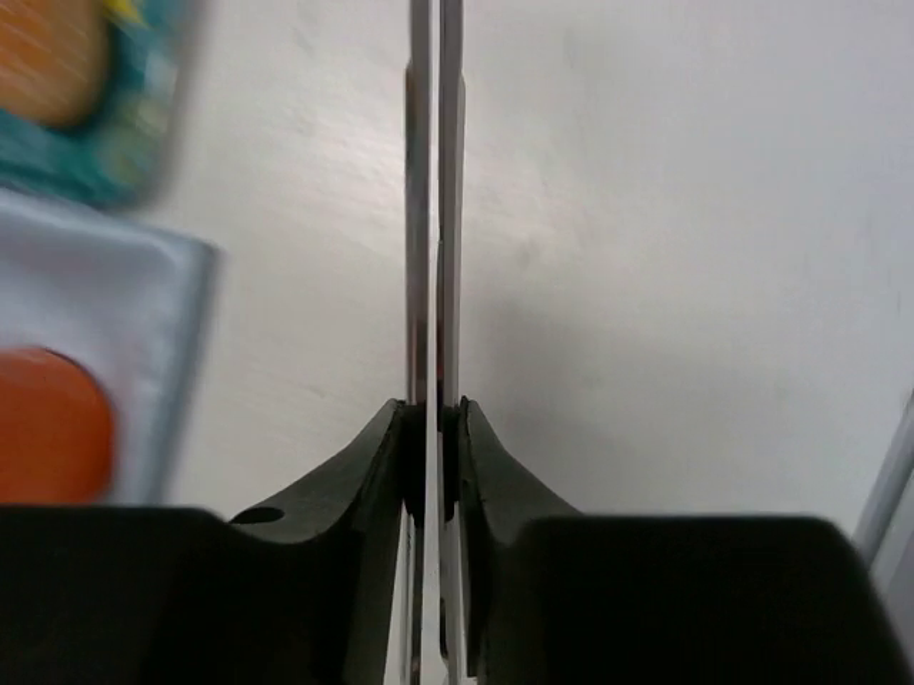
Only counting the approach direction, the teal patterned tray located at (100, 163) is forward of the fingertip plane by 13 cm.
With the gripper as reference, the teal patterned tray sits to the left.
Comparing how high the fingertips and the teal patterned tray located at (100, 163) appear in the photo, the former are lower.
